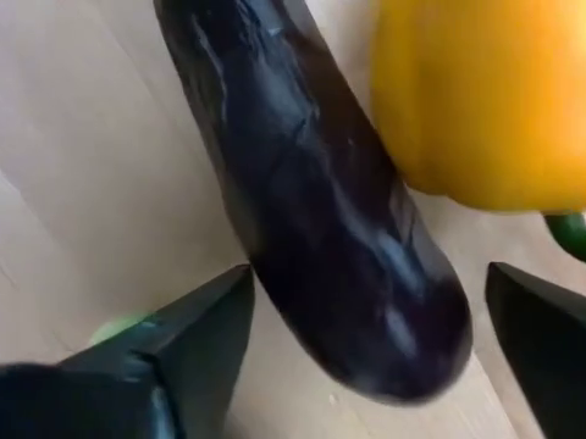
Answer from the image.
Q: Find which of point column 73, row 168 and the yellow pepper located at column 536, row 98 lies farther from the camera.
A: Point column 73, row 168
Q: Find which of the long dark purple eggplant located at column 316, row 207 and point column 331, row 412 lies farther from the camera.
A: Point column 331, row 412
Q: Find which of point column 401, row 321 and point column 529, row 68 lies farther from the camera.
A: Point column 401, row 321
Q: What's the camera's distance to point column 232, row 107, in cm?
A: 7.5 cm
